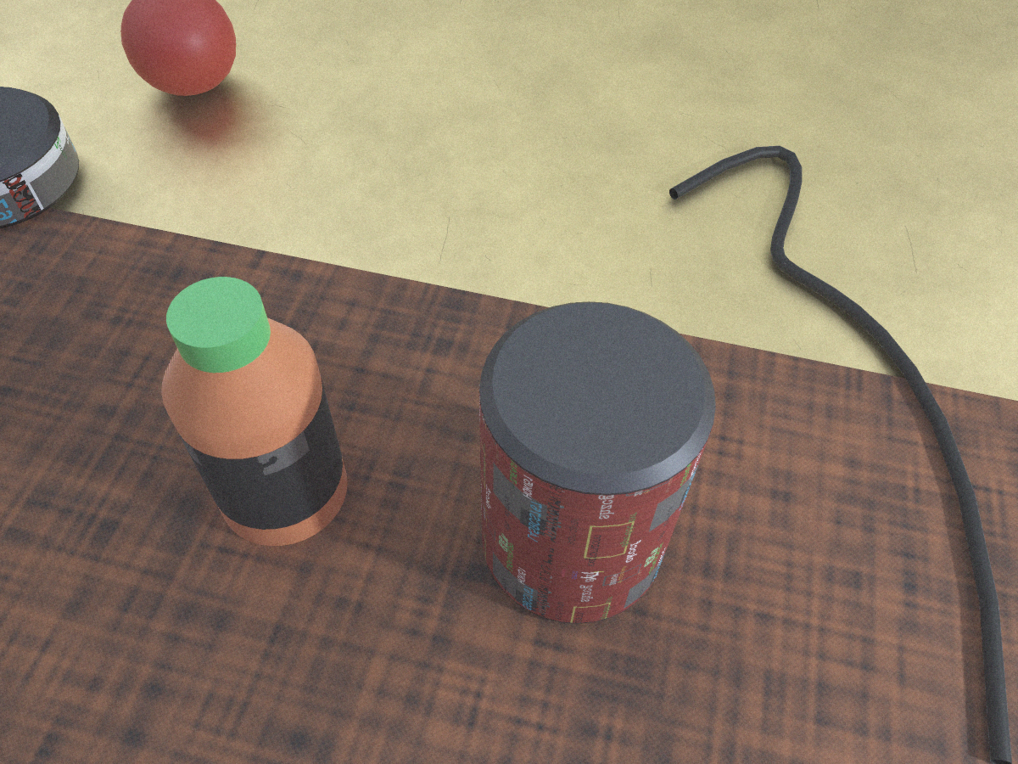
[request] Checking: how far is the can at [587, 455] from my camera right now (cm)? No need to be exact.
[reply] 25 cm
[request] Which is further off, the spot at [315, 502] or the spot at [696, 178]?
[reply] the spot at [696, 178]
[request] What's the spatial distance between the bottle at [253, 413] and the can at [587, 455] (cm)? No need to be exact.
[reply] 11 cm
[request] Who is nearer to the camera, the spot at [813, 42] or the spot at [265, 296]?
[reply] the spot at [265, 296]
